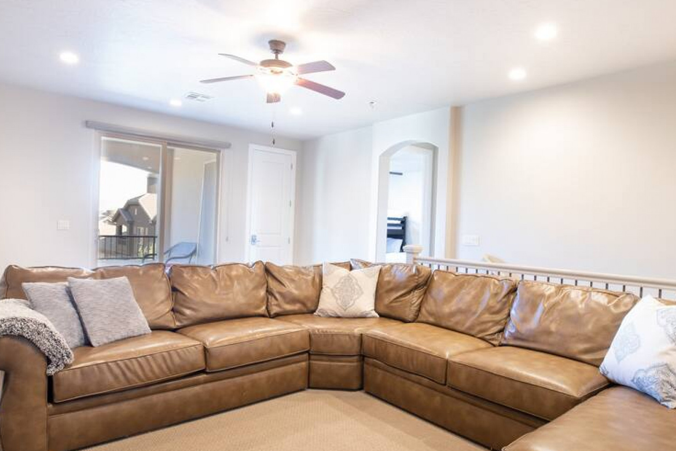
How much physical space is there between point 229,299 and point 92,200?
3.35m

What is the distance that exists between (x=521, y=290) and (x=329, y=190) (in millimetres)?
4496

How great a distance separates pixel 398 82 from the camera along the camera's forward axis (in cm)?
428

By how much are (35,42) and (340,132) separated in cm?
392

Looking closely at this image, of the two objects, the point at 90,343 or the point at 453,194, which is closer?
the point at 90,343

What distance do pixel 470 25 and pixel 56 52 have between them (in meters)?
3.54

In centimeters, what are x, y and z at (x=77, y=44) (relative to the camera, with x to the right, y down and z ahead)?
(-215, -150, 380)

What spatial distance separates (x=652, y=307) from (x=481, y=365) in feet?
2.97

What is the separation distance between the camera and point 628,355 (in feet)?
6.35

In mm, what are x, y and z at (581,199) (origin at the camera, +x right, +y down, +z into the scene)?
(2300, -248, 3874)

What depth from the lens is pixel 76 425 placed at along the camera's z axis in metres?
2.31

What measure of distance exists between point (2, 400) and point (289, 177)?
222 inches

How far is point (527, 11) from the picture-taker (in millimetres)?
2707

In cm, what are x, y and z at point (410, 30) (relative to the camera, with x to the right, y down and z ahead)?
(54, -142, 312)

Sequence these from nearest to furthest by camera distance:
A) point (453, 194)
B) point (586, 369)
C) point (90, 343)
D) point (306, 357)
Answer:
point (586, 369), point (90, 343), point (306, 357), point (453, 194)

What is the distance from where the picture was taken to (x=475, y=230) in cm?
476

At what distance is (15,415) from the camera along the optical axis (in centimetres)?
215

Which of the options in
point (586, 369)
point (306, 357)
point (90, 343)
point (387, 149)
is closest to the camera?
point (586, 369)

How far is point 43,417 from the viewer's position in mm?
2218

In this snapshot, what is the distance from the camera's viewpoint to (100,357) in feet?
7.89

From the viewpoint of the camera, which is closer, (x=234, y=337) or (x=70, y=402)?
(x=70, y=402)

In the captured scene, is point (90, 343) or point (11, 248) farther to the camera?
point (11, 248)

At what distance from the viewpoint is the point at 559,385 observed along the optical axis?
200 centimetres
